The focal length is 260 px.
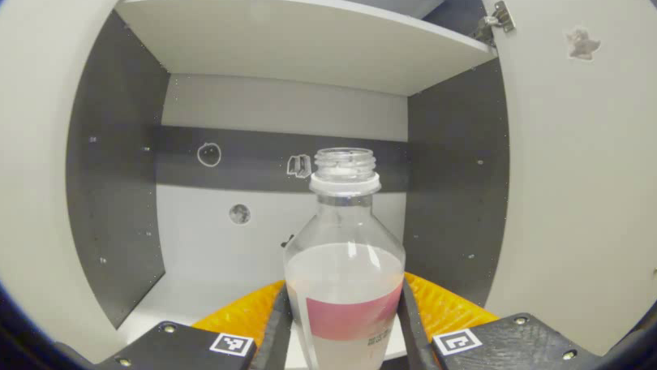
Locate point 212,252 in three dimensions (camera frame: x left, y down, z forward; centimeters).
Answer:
(22.3, 15.5, 45.4)

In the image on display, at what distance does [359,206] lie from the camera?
0.111 meters

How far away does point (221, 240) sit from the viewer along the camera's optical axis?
456 mm

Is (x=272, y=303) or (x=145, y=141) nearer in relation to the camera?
(x=272, y=303)

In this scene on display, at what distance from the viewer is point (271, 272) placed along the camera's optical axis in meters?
0.484

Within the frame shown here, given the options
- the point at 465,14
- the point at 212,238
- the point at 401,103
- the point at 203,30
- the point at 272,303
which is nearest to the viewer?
the point at 272,303

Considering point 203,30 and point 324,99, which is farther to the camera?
point 324,99

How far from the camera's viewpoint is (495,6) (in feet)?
0.778

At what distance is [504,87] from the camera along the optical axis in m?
0.276

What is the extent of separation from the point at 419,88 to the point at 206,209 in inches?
19.51

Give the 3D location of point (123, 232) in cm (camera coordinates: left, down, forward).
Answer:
(28.9, 9.0, 27.9)

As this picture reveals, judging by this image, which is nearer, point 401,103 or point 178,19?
point 178,19

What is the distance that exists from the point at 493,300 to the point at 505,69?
1.233ft

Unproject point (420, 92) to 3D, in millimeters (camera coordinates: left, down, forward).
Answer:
(-194, -214, 485)

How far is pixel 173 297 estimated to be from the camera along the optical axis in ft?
1.177

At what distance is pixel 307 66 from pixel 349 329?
16.57 inches

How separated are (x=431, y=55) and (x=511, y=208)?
274mm

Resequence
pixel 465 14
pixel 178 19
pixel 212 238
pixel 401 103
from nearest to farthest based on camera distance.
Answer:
pixel 178 19 < pixel 465 14 < pixel 212 238 < pixel 401 103

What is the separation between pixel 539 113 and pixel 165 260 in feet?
2.216

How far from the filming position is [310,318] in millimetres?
114

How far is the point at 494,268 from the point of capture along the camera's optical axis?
30.1cm

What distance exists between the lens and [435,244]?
445 millimetres

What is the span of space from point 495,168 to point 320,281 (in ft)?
1.056
